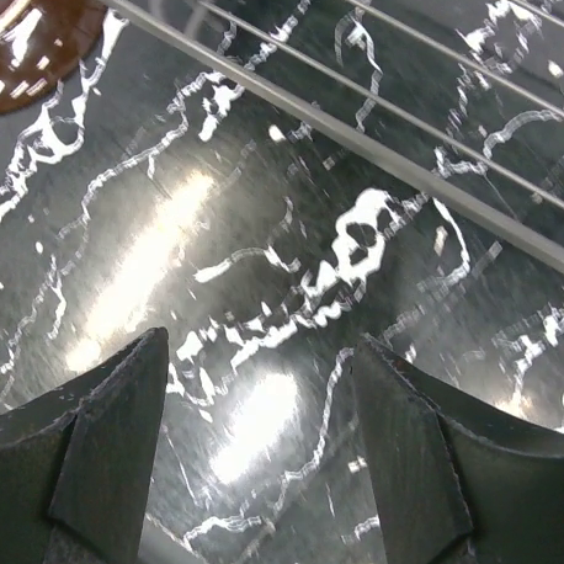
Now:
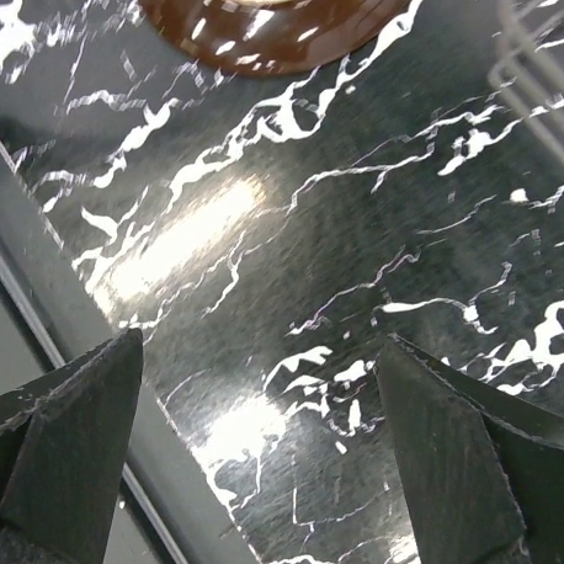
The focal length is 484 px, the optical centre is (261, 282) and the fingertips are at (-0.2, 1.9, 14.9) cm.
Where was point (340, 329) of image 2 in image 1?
[166, 312]
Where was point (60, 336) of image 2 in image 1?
out of view
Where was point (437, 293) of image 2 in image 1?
[236, 247]
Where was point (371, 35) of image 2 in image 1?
[94, 36]
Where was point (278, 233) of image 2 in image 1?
[84, 245]
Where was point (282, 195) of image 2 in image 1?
[75, 210]
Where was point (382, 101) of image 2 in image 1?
[127, 91]
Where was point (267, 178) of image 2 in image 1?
[56, 199]
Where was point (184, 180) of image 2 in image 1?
out of view
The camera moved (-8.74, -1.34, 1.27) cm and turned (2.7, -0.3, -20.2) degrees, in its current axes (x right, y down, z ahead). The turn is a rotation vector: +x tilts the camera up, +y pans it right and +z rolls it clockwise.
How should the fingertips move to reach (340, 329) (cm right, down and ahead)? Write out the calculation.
Same point in image 1: (166, 312)
Lens distortion: small
With the camera's turn undone = (166, 312) rotated by (-2.7, 0.3, 20.2) degrees = (160, 300)
Parallax in x = 160 - 340 = -180 px
Pixels from centre = 160 - 261 = -101 px
Depth = (focal length * move right - pixels from centre * move ahead) / parallax = (484 * (-8.74) - (-101) * 1.27) / (-180) = (-4230.16 - (-128.27)) / (-180) = -4101.89 / (-180) = 22.8 cm
Right of the camera = (x - centre x) * depth / focal length = (340 - 261) * 22.8 / 484 = 3.7 cm
Down from the camera = (y - centre y) * depth / focal length = (329 - 282) * 22.8 / 484 = 2.2 cm
Offset = (right, down, depth) - fingertips = (3.7, 2.2, 22.8) - (-0.2, 1.9, 14.9) = (3.9, 0.3, 7.9) cm
Between the fingers? no
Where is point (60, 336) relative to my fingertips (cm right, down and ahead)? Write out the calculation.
Same point in image 1: out of view, so can't triangulate
Depth: about 24.9 cm
Right of the camera = (x - centre x) * depth / focal length = (60 - 261) * 24.9 / 484 = -10.3 cm
Down from the camera = (y - centre y) * depth / focal length = (336 - 282) * 24.9 / 484 = 2.8 cm
Offset = (right, down, depth) - fingertips = (-10.3, 2.8, 24.9) - (-0.2, 1.9, 14.9) = (-10.1, 0.9, 10.0) cm
Between the fingers? no
